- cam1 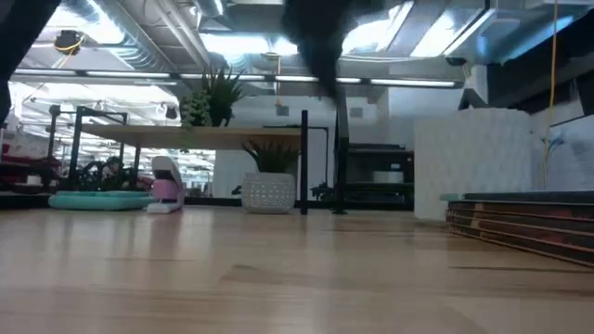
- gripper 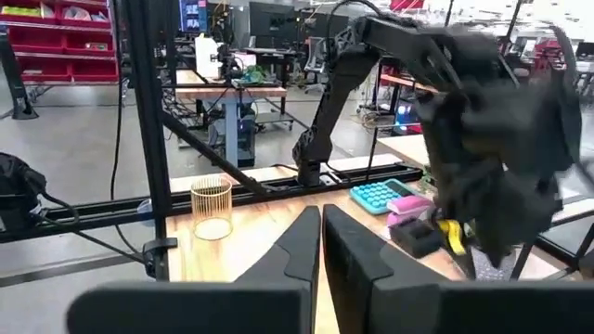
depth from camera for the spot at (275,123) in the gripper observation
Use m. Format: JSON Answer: {"value_m": 3.97}
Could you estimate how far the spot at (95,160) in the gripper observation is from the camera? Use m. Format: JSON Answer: {"value_m": 2.81}
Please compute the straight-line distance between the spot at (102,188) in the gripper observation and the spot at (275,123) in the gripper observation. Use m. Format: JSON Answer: {"value_m": 2.17}
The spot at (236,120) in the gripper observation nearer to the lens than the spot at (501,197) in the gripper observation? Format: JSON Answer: {"value": false}
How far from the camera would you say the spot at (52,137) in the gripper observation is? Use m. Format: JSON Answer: {"value_m": 3.28}
